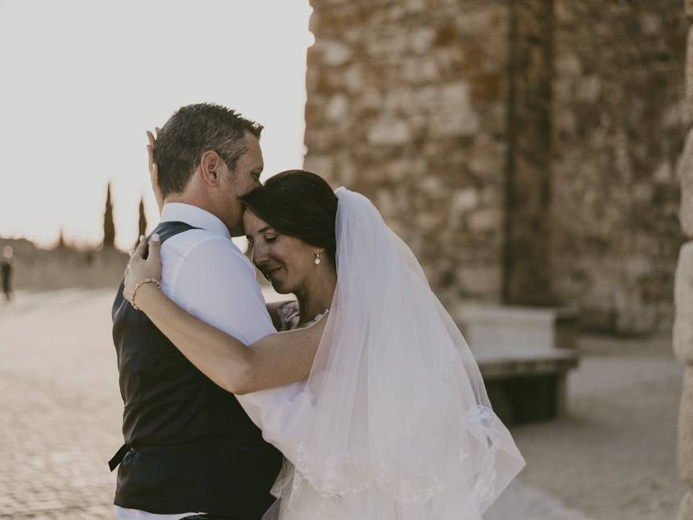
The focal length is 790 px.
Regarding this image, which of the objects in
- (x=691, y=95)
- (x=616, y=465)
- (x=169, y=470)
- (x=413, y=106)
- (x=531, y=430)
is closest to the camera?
(x=169, y=470)

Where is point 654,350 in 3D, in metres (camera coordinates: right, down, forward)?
(4.12, 1.21, 10.51)

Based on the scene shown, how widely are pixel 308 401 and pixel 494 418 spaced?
552 millimetres

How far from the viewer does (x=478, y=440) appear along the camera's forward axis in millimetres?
2000

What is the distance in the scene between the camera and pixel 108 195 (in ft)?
104

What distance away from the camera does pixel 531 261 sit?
8736 millimetres

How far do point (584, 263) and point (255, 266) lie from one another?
10.3 m

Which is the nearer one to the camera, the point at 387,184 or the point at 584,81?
the point at 387,184

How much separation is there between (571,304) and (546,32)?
4394 millimetres

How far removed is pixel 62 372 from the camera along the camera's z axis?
9349 millimetres

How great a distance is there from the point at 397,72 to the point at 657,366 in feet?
14.9

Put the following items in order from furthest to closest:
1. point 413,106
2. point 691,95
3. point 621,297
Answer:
point 621,297, point 413,106, point 691,95

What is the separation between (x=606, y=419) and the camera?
6434mm

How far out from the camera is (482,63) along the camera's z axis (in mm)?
7993

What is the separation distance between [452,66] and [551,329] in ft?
9.73

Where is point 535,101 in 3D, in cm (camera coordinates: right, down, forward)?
(212, -177, 881)

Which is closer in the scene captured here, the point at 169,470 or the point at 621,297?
the point at 169,470

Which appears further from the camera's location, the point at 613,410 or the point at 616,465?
the point at 613,410

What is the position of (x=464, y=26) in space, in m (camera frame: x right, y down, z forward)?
(1.20, -2.38, 8.02)

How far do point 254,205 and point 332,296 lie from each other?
332 millimetres

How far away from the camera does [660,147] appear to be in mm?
11303

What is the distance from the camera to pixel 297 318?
85.7 inches

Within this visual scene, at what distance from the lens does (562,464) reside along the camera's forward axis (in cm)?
509
